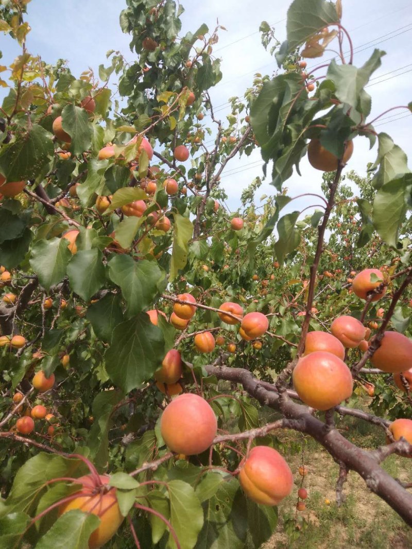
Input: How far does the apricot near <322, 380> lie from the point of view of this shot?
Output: 31 centimetres
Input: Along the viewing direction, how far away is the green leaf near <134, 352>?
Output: 37 centimetres
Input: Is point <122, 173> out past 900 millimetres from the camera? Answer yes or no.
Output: No
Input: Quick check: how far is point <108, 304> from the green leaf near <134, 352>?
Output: 6 centimetres
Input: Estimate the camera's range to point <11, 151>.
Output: 39 centimetres
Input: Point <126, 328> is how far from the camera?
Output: 37 centimetres
